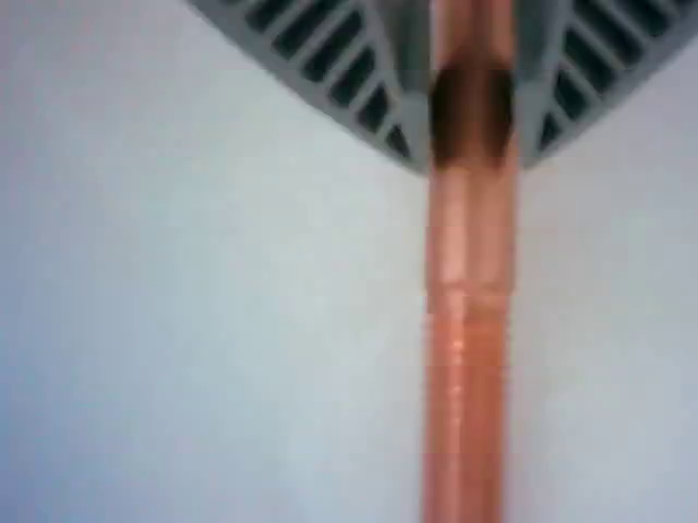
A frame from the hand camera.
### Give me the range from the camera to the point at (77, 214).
5.5 inches.

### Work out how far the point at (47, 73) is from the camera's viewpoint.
5.2 inches.

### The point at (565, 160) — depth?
5.3 inches.

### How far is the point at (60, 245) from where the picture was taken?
5.5 inches.

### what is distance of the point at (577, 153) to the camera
5.3 inches.

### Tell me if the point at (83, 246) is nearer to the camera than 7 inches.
Yes.

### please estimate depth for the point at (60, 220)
5.5 inches.

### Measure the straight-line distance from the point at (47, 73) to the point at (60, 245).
1.8 inches.

